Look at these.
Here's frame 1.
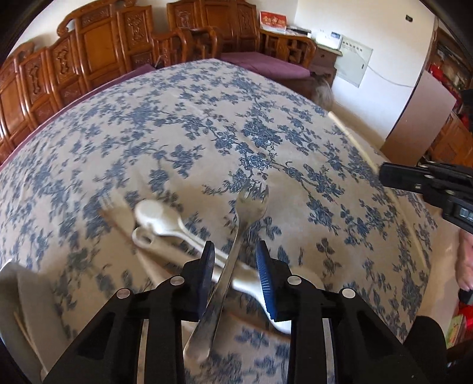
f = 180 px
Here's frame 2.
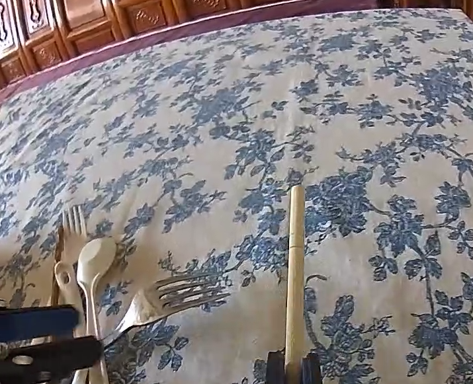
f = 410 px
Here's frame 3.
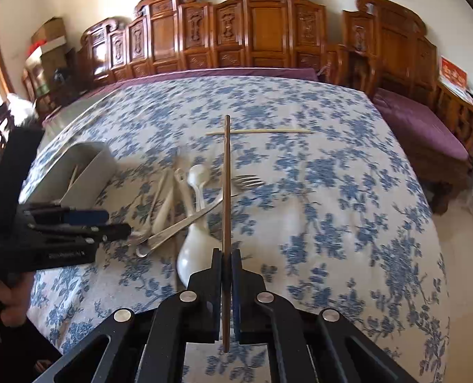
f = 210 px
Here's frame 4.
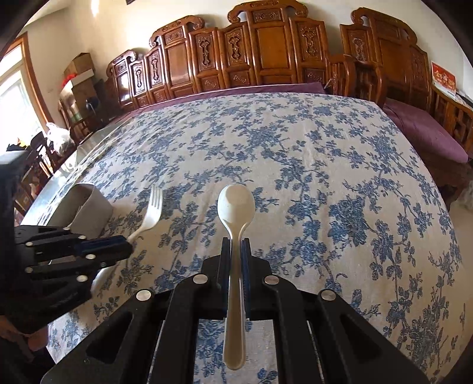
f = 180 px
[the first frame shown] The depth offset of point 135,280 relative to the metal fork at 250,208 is -0.041 m.
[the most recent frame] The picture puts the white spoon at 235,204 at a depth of 0.139 m.
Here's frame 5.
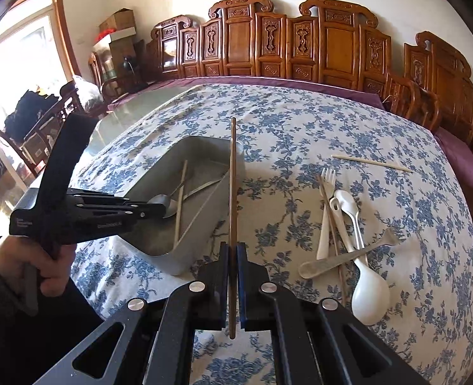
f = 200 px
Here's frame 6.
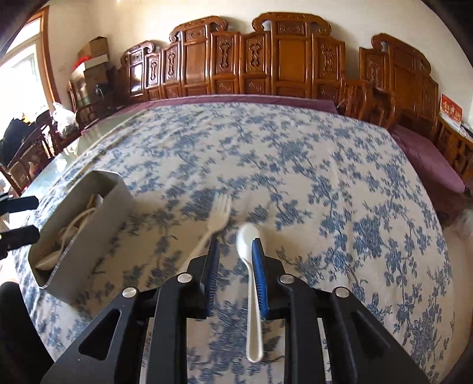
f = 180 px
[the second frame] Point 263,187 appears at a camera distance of 0.305 m.
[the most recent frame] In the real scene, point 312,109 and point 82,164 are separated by 1.034 m, point to point.
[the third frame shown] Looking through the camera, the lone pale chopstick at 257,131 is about 0.373 m away.
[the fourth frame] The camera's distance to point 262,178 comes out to 0.239 m.
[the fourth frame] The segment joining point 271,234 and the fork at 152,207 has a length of 0.169 m.
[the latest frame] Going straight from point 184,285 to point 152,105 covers 1.505 m.
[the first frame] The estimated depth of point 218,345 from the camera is 0.107 m.
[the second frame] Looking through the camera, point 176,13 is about 1.299 m away.
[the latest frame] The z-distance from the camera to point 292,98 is 0.960 m.
